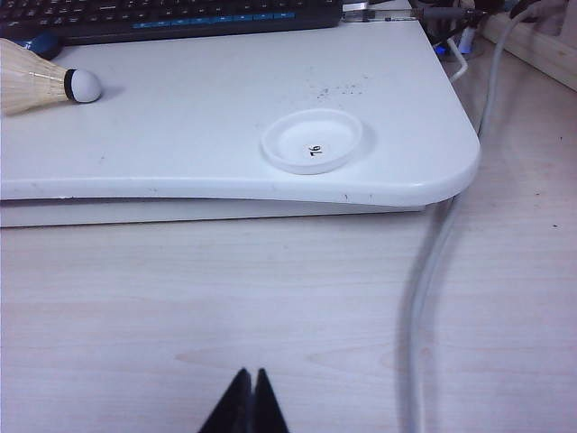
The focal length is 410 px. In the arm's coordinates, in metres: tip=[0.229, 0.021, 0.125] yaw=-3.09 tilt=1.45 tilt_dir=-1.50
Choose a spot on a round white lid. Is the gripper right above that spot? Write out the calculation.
Round white lid: pixel (312, 140)
Going straight down, the gripper lands: below the picture
Offset right in the picture: about 0.012 m
Offset up in the picture: about 0.199 m
Picture right, in the arm's axes = (cos(yaw), sin(yaw)) = (cos(-3.09), sin(-3.09)) = (-0.999, -0.052)
Picture up, in the arm's axes = (-sin(yaw), cos(yaw)) = (0.052, -0.999)
Move = offset right * picture right + offset up * picture up = 0.012 * (-0.999, -0.052) + 0.199 * (0.052, -0.999) = (-0.002, -0.199) m
Goal = tip + move = (0.229, 0.021) + (-0.002, -0.199) = (0.227, -0.178) m
Distance to move = sqrt((-0.002)^2 + (-0.199)^2) = 0.199 m
Lined up (within 0.02 m)? 0.199 >= 0.02, so no
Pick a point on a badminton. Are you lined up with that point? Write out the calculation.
Badminton: pixel (46, 86)
Going straight down, the gripper lands: below the picture
Offset right in the picture: about -0.203 m
Offset up in the picture: about 0.274 m
Picture right, in the arm's axes = (cos(yaw), sin(yaw)) = (cos(-3.09), sin(-3.09)) = (-0.999, -0.052)
Picture up, in the arm's axes = (-sin(yaw), cos(yaw)) = (0.052, -0.999)
Move = offset right * picture right + offset up * picture up = -0.203 * (-0.999, -0.052) + 0.274 * (0.052, -0.999) = (0.217, -0.263) m
Goal = tip + move = (0.229, 0.021) + (0.217, -0.263) = (0.446, -0.242) m
Distance to move = sqrt(0.217^2 + (-0.263)^2) = 0.341 m
Lined up (within 0.02 m)? 0.341 >= 0.02, so no
